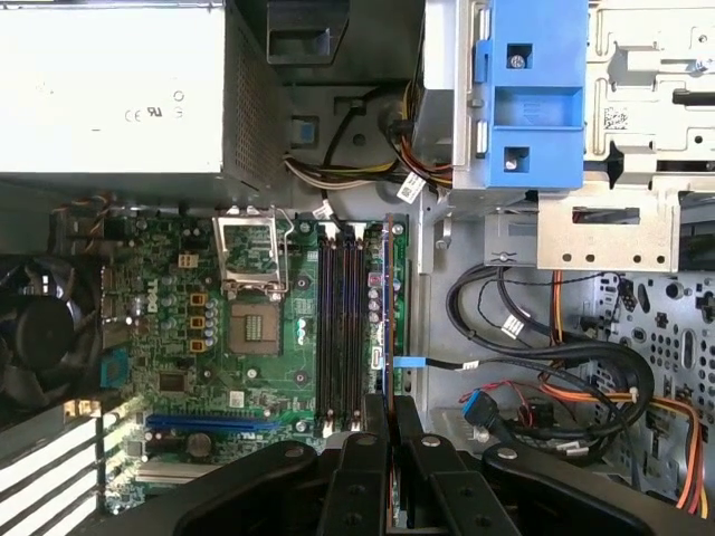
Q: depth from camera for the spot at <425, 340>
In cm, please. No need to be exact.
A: Depth: 36 centimetres.
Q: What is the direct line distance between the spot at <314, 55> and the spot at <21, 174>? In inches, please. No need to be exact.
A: About 6 inches apart.
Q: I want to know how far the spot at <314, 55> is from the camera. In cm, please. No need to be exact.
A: Approximately 20 centimetres.
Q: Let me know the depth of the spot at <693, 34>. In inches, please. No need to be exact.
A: Estimated at 7 inches.
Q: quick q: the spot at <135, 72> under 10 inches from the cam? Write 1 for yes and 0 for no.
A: 1
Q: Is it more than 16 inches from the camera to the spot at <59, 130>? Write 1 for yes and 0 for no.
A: 0
